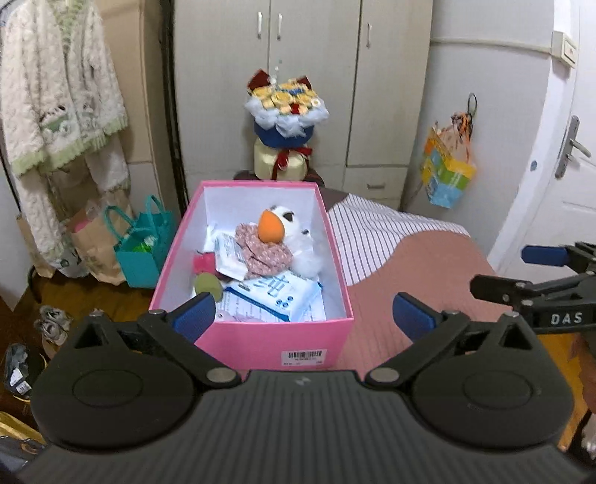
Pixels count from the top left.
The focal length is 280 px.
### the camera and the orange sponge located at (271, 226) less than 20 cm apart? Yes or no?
no

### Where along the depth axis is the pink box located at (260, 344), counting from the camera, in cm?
Roughly 26 cm from the viewpoint.

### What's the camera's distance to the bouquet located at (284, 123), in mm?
760 mm or so.

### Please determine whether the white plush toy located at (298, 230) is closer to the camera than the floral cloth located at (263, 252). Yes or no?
no

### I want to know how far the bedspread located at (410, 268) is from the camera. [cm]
47 cm from the camera.

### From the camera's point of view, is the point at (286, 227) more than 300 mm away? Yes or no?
yes

